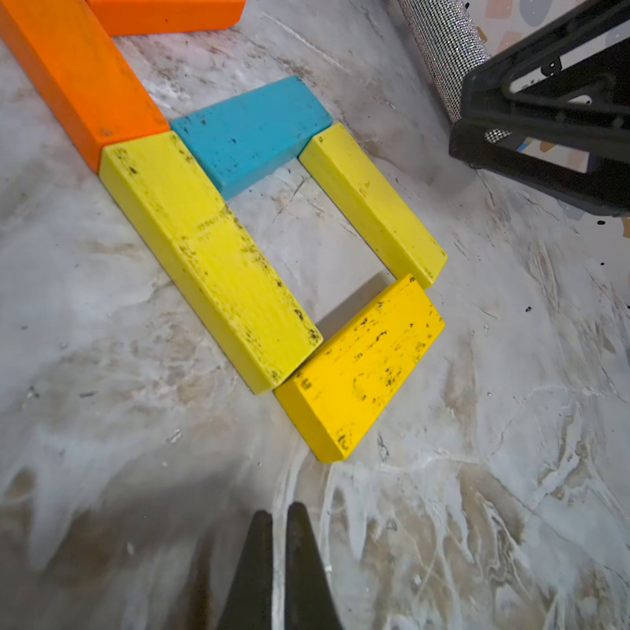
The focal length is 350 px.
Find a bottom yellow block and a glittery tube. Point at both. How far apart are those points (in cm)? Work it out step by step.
Bottom yellow block: pixel (360, 365), depth ≈ 13.0 cm
Glittery tube: pixel (444, 49), depth ≈ 28.6 cm
Difference in the image plane ≈ 24.9 cm
Depth difference = 28.6 - 13.0 = 15.6 cm
Straight-line distance = sqrt(difference in the image plane^2 + depth difference^2) = sqrt(24.9^2 + 15.6^2) = 29.4 cm
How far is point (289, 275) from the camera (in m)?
0.149
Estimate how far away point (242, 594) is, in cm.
6.8
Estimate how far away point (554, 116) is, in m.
0.122
